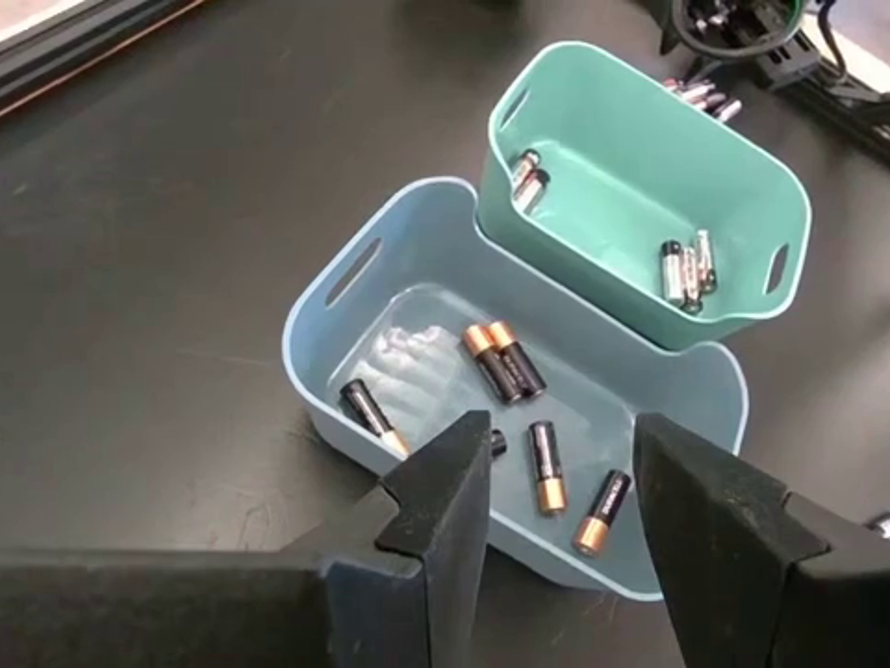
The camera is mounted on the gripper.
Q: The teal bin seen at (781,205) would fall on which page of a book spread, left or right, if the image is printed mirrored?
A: left
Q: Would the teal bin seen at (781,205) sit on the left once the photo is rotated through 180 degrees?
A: yes
